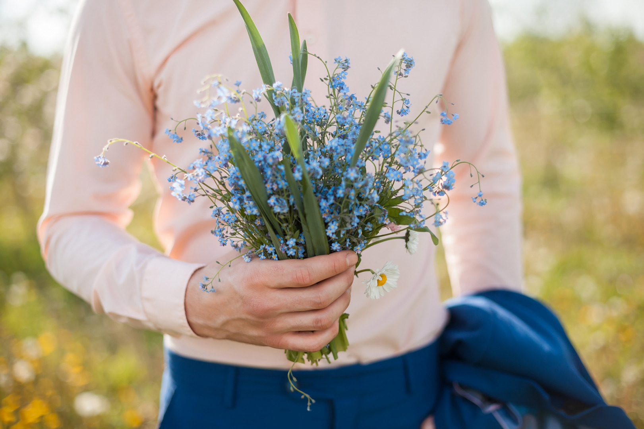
the belt loop at column 230, row 388 span: 2 inches
